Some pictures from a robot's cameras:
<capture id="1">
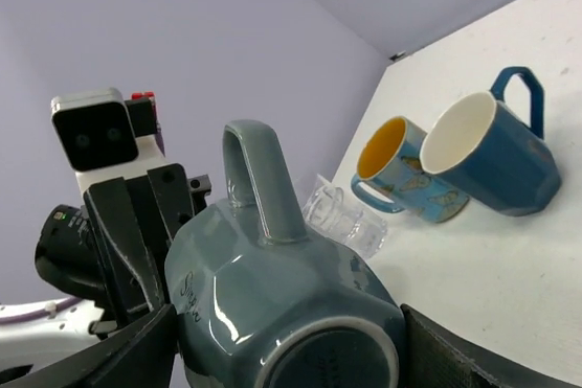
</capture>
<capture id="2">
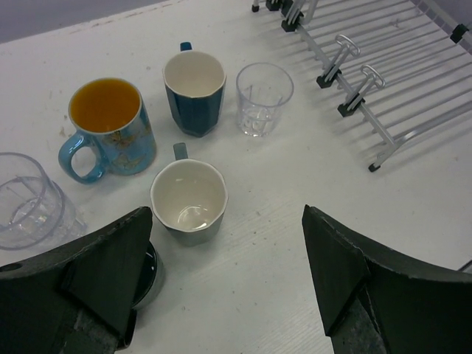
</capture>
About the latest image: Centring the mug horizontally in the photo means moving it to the right.
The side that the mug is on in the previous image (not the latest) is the right.
